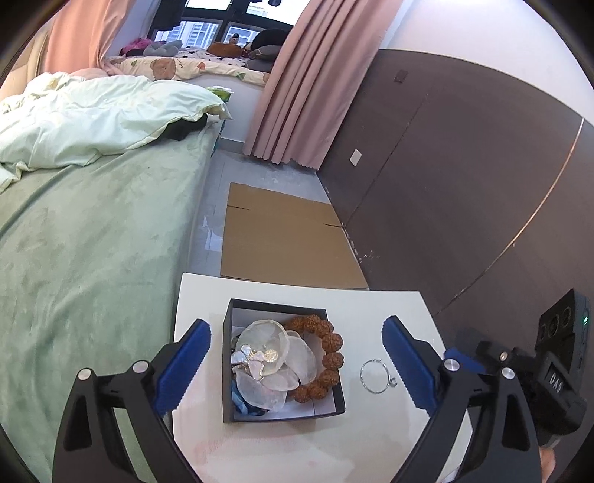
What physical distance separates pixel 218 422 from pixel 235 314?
119mm

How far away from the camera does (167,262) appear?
0.281 meters

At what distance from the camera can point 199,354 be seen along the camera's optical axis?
9.1 centimetres

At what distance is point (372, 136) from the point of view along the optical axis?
1.172 metres

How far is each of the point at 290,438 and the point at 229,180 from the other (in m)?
1.350

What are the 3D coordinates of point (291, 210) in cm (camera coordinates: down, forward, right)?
(-25.3, 130.8, -3.1)

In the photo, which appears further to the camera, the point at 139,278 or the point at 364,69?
the point at 364,69

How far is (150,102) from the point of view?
0.454 metres

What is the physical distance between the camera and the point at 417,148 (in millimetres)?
867

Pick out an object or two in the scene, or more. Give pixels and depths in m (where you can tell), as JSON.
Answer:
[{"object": "black jewelry box", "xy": [227, 364], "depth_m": 0.173}, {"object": "dark wall panel", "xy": [464, 186], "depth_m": 0.645}, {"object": "brown bead bracelet", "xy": [330, 354]}, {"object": "green bed", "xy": [93, 260]}, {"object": "white table", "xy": [297, 446], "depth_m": 0.178}, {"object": "thin silver ring bracelet", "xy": [377, 376]}]

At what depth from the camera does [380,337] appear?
325mm

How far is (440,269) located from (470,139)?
1.725ft

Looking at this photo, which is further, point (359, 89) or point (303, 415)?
point (359, 89)

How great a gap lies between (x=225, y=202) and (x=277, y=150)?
63.6 cm

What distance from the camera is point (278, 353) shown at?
214 millimetres

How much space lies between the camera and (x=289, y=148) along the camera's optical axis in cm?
152.3

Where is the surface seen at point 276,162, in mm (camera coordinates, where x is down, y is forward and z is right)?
(-671, 1563, -149)

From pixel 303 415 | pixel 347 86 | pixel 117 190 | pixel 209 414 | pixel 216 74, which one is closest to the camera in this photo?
pixel 209 414
